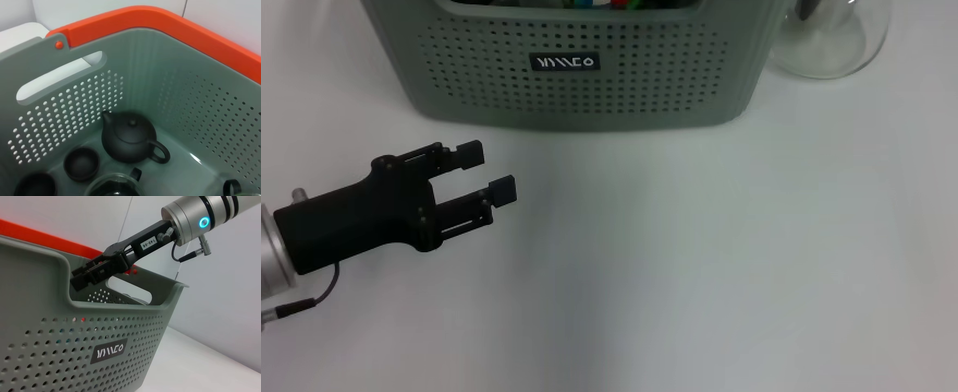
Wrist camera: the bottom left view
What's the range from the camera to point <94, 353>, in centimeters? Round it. 26
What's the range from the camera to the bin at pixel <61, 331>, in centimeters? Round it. 21
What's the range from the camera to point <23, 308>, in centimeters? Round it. 18
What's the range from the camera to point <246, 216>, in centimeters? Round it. 82
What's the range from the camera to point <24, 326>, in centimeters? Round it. 18
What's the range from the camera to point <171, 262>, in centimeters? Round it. 86
